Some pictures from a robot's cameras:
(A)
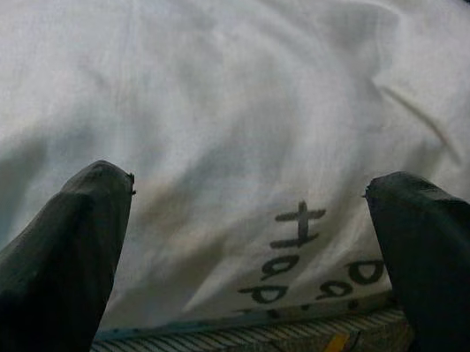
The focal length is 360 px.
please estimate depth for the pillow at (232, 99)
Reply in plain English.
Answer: That's 5.4 in.
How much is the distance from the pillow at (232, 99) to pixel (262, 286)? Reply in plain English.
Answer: The distance is about 3.5 in.
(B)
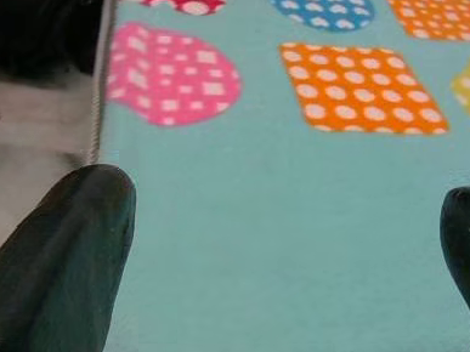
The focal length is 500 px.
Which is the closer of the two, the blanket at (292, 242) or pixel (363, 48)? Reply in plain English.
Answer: The blanket at (292, 242) is in front.
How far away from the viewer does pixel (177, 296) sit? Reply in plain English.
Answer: Somewhere near 11.0 in.
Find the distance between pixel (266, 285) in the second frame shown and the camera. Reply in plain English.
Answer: 11.6 in.
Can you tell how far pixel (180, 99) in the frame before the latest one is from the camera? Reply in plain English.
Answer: 5.4 in or so.
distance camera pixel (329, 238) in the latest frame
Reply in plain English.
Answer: Approximately 12.8 in.
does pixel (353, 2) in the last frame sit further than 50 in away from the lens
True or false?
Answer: false
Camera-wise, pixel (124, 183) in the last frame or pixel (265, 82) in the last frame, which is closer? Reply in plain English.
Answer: Going with pixel (124, 183) in the last frame.
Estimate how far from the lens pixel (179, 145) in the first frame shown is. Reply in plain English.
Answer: Estimated at 5.2 in.
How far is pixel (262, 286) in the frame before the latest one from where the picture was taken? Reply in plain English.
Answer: Looks like 6.7 in.
